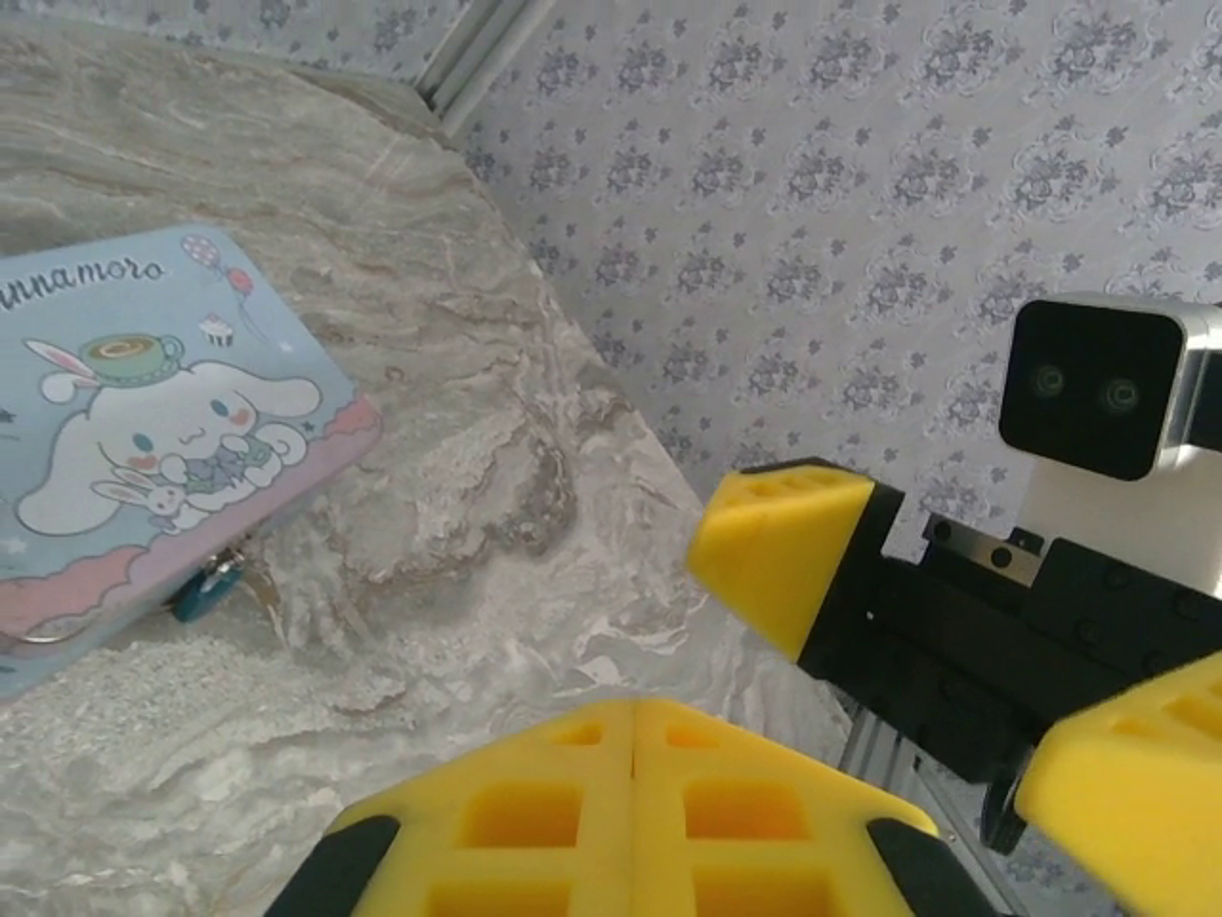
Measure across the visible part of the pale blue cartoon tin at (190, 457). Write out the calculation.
True span ≈ 17.2 cm
Edges: (190, 226), (190, 618)
Span in the image = 618 − 226 = 392 px
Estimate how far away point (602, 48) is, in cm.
65.6
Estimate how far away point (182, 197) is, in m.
0.436
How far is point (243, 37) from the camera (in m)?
0.549
